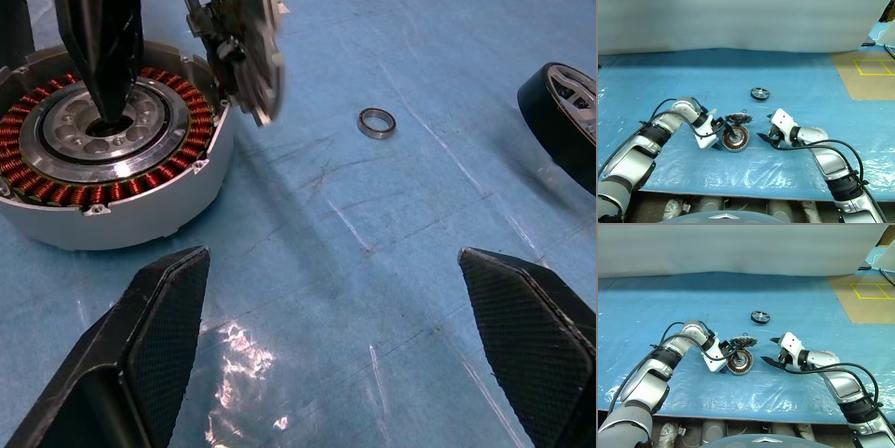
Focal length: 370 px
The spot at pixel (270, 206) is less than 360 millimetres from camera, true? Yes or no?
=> Yes
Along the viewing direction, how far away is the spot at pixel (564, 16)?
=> 293 millimetres
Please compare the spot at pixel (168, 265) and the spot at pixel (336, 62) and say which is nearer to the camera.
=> The spot at pixel (168, 265)
